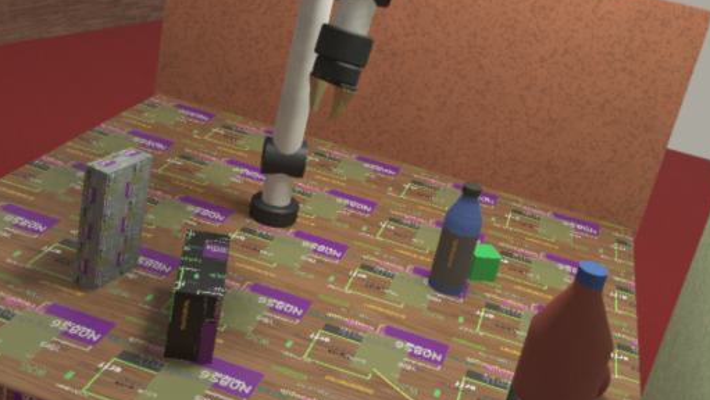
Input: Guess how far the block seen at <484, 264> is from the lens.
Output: 1.56 meters or so.
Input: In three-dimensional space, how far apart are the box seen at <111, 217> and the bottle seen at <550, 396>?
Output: Roughly 0.64 meters in a straight line.
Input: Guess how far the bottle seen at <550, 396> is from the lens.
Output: Looks like 0.97 meters.
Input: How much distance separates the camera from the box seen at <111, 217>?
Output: Roughly 1.28 meters.
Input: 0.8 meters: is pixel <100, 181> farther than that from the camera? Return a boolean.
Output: True
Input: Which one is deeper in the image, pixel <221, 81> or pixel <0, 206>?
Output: Looks like pixel <221, 81>.
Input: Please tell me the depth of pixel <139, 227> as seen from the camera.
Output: Estimated at 1.35 meters.
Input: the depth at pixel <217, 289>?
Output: 1.18 meters, roughly.
